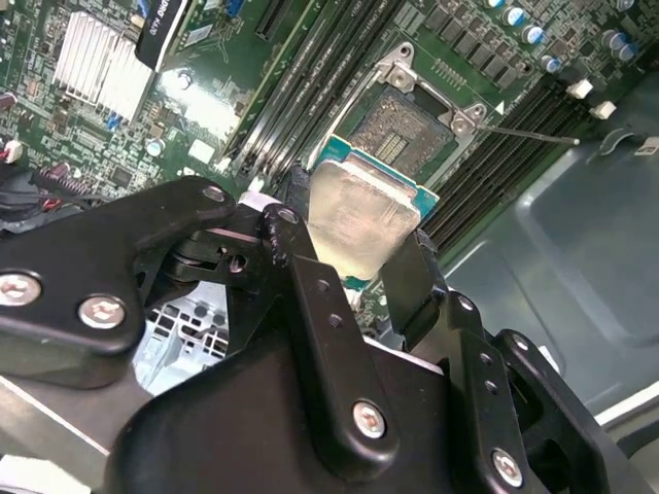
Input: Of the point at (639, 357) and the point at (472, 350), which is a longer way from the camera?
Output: the point at (639, 357)
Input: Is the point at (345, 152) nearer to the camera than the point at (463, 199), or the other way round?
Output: the point at (345, 152)
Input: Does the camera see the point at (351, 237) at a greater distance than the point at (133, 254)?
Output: yes
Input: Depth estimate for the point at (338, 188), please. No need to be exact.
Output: approx. 14 cm
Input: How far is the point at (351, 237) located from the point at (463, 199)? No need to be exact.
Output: approx. 14 cm
